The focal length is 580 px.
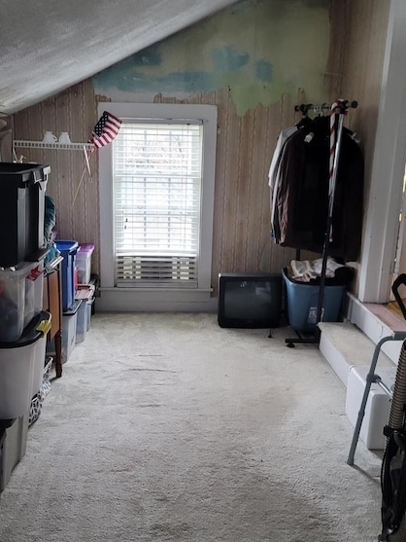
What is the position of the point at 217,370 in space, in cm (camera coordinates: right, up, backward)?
(9, -64, -371)

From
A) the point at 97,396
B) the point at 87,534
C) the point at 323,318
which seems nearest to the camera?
the point at 87,534

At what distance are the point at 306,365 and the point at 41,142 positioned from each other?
2.64 metres

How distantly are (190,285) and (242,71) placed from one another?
1750mm

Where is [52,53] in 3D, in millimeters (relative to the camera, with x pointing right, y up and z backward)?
(-713, 1029, -2786)

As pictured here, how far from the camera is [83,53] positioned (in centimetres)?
316

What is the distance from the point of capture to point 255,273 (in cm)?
462

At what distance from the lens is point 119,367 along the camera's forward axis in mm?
3697

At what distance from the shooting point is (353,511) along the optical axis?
7.52 ft

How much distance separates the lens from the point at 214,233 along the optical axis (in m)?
4.82

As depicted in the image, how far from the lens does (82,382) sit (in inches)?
135

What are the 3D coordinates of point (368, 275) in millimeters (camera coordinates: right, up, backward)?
(1139, -37, -4014)

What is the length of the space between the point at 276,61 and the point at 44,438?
3.31m

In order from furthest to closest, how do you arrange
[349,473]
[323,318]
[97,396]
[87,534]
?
1. [323,318]
2. [97,396]
3. [349,473]
4. [87,534]

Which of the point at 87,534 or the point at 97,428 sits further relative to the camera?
the point at 97,428

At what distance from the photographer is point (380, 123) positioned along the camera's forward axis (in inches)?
150

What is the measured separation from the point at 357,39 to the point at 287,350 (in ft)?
7.61

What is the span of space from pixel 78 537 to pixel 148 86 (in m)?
3.45

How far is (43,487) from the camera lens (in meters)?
2.37

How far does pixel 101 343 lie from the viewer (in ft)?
13.5

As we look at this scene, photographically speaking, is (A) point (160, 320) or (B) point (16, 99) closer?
(B) point (16, 99)

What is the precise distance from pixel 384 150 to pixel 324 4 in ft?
4.70
